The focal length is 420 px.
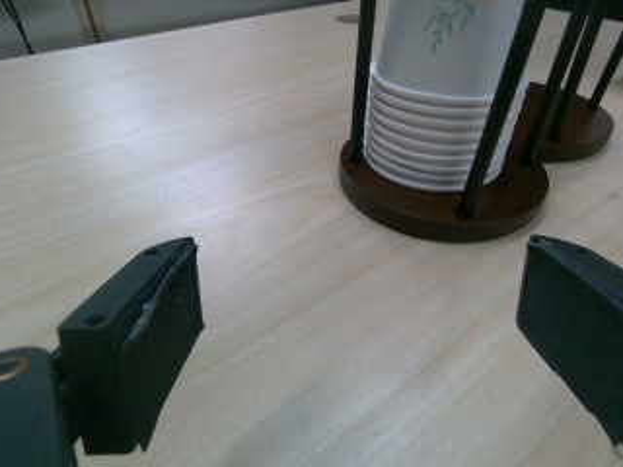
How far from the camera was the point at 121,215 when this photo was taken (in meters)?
0.205

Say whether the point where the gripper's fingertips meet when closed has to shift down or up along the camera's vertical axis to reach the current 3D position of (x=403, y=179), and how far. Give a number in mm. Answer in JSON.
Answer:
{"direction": "up", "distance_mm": 32}

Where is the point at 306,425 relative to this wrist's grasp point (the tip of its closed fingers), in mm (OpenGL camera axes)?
(-14, -50, -12)

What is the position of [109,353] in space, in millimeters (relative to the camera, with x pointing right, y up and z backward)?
(-29, -17, -61)

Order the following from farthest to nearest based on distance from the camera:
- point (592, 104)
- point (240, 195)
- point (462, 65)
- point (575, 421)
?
point (592, 104) > point (240, 195) > point (462, 65) > point (575, 421)

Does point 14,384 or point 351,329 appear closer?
point 14,384

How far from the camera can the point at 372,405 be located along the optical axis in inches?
5.10

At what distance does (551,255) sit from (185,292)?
74mm

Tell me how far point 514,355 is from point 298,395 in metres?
0.075

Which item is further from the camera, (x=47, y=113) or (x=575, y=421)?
(x=47, y=113)

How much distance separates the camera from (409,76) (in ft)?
0.574

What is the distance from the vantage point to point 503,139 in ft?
0.618

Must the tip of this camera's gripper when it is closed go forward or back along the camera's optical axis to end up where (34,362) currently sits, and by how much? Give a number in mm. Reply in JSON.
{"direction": "back", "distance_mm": 52}

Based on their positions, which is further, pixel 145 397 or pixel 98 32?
pixel 98 32

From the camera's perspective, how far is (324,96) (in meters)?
0.317

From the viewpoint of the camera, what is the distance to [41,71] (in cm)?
36.1

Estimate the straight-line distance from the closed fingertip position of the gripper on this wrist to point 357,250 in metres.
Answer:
0.073

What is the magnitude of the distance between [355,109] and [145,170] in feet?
0.400

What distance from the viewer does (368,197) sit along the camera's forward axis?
0.197 m

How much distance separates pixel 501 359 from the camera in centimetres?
14.2

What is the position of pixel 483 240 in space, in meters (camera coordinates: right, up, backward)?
(0.077, -0.003, -0.188)

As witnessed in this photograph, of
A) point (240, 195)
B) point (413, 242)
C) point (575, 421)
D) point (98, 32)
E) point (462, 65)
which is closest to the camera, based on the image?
point (575, 421)

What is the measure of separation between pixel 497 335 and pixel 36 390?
14.0 centimetres

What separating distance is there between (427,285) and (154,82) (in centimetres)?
28.3

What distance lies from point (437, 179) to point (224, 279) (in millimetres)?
105

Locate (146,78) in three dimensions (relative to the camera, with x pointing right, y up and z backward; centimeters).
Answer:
(-13.6, 12.8, -34.9)

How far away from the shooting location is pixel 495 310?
158mm
